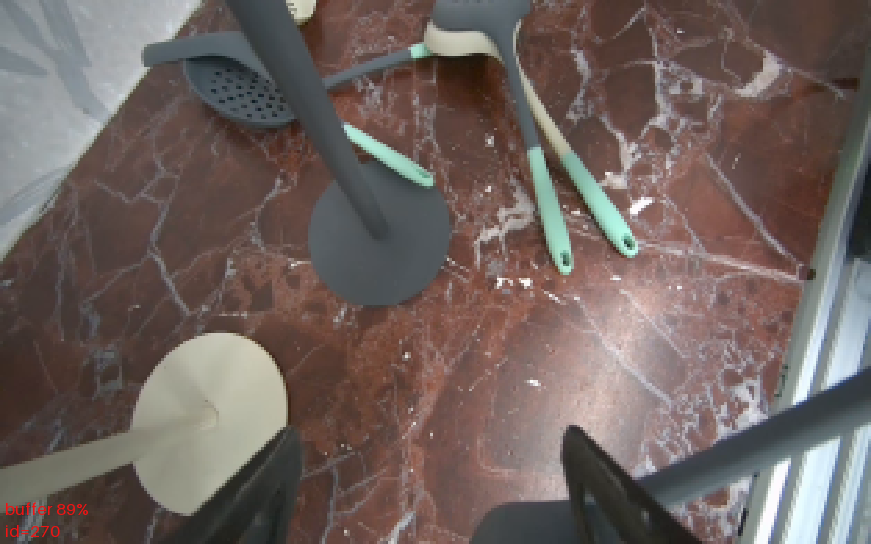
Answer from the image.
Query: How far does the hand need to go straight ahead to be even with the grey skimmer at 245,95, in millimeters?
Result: 267 millimetres.
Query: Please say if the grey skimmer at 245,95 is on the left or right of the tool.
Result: Left.
